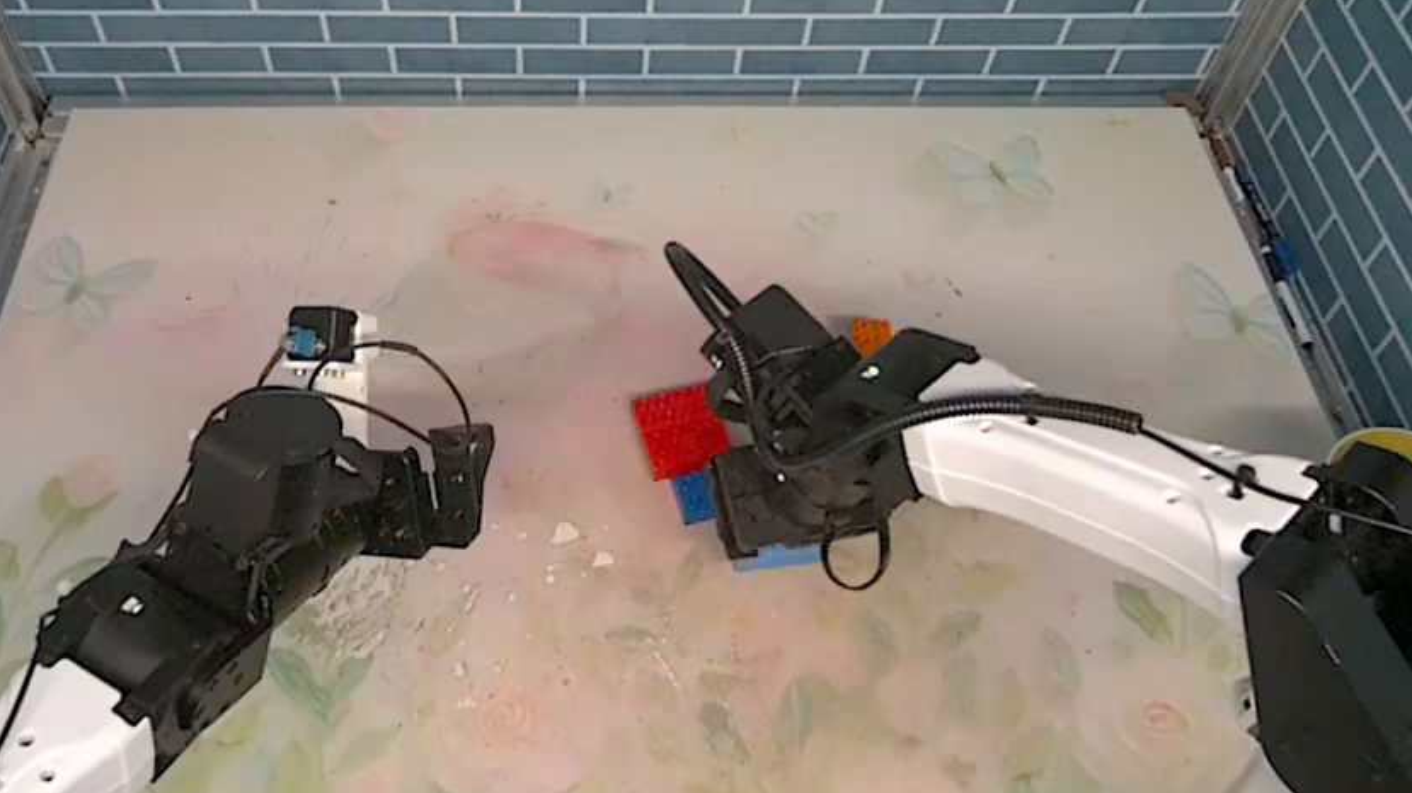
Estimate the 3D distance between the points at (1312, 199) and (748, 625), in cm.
66.6
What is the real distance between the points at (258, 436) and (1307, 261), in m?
0.988
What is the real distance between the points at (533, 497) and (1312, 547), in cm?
57.2
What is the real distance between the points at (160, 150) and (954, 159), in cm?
76.5
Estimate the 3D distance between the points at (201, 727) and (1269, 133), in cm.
110.2
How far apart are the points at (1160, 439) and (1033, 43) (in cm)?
75.7
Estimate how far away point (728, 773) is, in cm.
83.9
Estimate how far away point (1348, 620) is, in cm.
46.1
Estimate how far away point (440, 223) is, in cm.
114.3
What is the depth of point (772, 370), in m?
0.708
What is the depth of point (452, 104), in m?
1.277
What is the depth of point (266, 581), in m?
0.618
